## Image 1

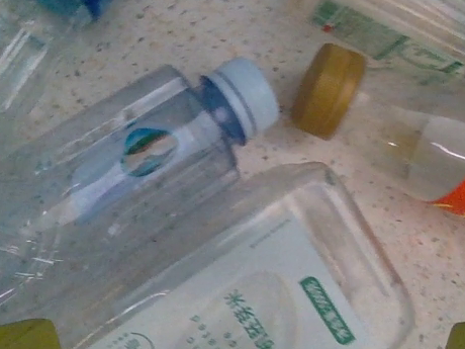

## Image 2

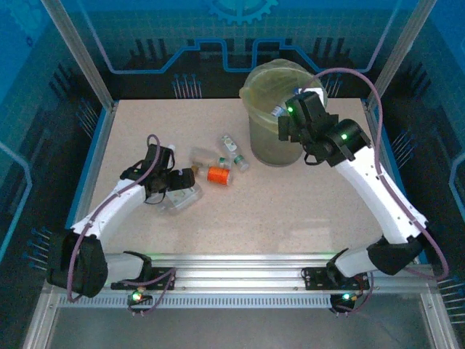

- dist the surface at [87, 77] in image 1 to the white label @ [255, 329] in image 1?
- approx. 0.135 m
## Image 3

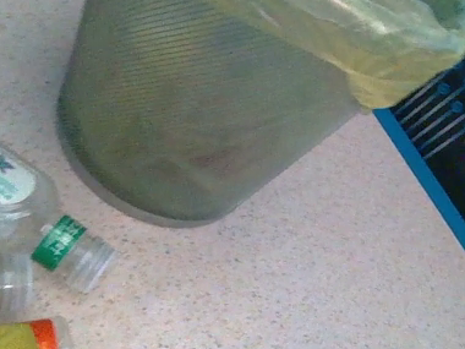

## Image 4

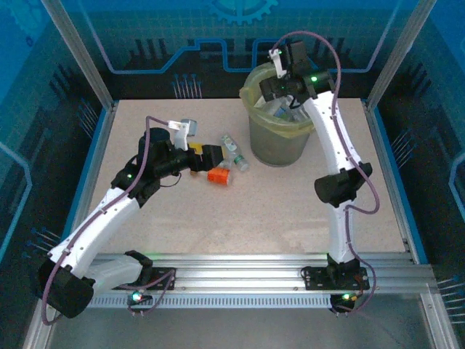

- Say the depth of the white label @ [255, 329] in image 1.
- approx. 0.139 m
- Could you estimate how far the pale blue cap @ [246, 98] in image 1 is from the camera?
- approx. 0.154 m
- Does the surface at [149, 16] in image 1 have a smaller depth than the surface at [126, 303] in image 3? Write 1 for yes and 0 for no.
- 1
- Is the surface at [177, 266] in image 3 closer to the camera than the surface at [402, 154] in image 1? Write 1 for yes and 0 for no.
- 0
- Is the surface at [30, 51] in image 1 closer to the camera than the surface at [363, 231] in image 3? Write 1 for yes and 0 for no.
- 1
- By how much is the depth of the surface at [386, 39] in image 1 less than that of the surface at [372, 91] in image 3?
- 0.098 m
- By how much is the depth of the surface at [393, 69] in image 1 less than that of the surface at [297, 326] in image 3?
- 0.279 m
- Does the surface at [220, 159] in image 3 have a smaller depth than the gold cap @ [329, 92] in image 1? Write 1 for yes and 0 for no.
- 0
